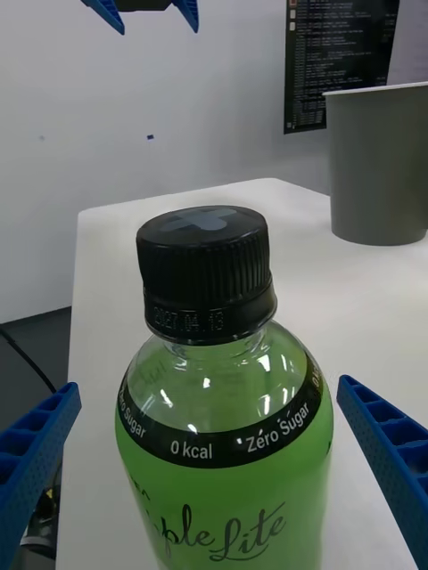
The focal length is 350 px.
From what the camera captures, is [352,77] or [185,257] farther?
[352,77]

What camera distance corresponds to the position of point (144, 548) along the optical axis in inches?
8.03

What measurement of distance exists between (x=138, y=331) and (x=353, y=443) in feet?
0.833

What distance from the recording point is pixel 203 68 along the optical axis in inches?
65.65

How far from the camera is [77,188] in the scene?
1684mm

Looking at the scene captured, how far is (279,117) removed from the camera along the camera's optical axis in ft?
6.230

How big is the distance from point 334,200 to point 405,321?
28.7 centimetres

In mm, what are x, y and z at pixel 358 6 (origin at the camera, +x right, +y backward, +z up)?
(626, -1474, 1199)

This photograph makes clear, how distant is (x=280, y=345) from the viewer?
0.294ft

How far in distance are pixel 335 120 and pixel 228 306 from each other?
555 mm

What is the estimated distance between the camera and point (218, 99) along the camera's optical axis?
1.751 metres

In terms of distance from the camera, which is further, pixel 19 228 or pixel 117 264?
pixel 19 228

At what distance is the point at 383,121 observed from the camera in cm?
46.9

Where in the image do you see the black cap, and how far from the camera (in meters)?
(205, 260), 0.068 meters

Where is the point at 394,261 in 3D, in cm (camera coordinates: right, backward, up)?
(27.0, -51.1, 3.9)

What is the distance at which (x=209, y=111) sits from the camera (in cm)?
176.1

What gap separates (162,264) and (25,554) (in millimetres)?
672

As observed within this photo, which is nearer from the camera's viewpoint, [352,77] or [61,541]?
[61,541]
